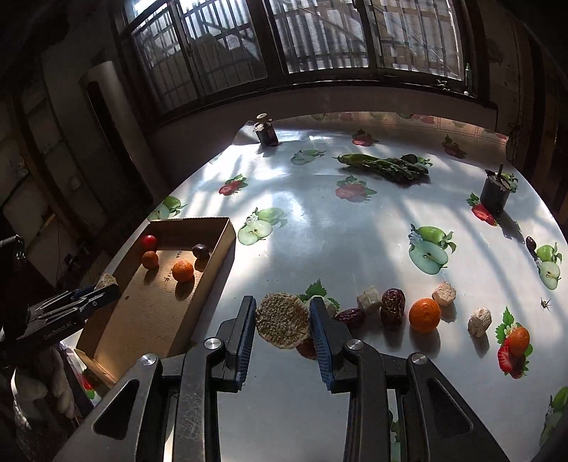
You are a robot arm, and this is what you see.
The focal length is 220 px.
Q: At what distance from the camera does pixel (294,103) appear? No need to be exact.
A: That's 1107 mm.
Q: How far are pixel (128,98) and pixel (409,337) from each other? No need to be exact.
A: I'd say 2310 mm.
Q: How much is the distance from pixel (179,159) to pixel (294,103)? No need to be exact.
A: They're about 1180 mm apart.
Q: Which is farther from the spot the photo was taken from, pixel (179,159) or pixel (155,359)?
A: Pixel (179,159) is further.
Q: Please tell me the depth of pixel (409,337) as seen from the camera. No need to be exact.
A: Estimated at 185 mm.
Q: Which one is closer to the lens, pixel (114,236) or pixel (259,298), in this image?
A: Pretty sure it's pixel (259,298).
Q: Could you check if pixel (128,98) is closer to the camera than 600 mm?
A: nope
